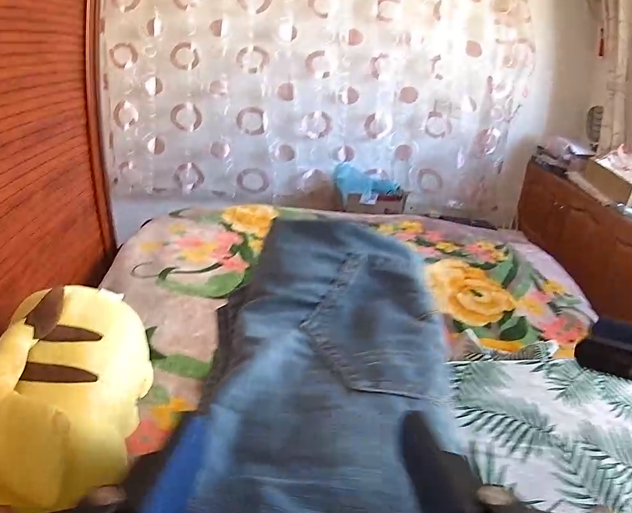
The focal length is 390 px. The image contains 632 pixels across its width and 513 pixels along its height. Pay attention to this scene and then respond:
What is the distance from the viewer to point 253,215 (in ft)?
4.003

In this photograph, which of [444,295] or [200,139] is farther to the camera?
[200,139]

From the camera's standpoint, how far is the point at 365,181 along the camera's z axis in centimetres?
194.0

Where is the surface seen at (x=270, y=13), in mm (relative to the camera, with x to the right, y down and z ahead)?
(-191, -1135, 1554)

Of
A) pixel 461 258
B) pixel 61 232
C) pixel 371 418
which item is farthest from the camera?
pixel 461 258

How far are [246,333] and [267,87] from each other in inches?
67.35

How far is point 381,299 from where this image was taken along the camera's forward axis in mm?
282

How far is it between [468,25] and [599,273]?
1.347 m

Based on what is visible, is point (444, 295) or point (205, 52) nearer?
point (444, 295)

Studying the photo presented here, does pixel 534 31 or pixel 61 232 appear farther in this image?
pixel 534 31

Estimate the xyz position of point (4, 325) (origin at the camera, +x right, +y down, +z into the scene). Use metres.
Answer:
(-0.513, 0.090, 0.492)

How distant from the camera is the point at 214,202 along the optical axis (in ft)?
6.377

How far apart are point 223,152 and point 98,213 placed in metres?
0.995

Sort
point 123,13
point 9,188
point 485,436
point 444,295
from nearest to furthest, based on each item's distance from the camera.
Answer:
point 485,436
point 9,188
point 444,295
point 123,13

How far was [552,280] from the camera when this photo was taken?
45.83 inches

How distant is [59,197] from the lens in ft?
2.346

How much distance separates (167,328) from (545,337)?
2.861 ft

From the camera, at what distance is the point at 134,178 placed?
1829 mm

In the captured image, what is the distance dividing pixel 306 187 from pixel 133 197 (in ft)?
2.926

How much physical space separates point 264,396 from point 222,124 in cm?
176.8

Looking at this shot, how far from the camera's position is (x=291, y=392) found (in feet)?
0.703

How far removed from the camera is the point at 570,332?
2.929 ft

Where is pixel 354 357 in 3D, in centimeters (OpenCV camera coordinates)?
(2.4, 6.3, 23.9)
